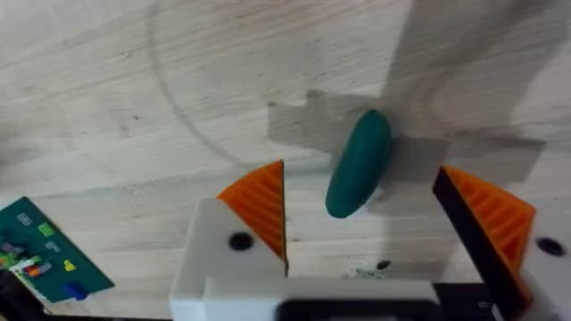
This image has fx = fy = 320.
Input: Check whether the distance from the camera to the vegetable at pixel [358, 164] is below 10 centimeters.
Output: No.
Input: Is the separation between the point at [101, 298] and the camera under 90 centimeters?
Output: Yes.
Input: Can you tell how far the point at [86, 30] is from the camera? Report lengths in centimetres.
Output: 25.4 centimeters.
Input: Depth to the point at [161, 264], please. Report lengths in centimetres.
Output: 39.4 centimeters.
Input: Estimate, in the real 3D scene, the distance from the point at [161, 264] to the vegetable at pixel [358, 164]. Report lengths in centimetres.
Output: 29.3 centimeters.
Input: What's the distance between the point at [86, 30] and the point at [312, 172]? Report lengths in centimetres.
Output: 21.0 centimeters.
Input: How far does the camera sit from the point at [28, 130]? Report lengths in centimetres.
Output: 33.0 centimeters.
